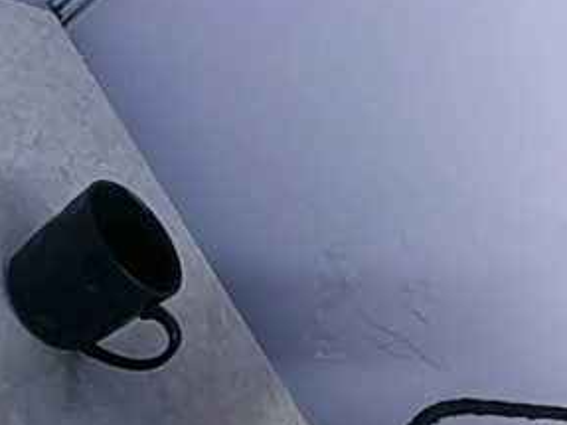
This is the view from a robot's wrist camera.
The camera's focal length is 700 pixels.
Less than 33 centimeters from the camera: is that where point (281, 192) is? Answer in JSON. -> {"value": false}
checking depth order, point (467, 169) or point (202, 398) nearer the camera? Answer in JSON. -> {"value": "point (202, 398)"}
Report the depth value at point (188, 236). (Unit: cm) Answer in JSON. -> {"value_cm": 75.4}
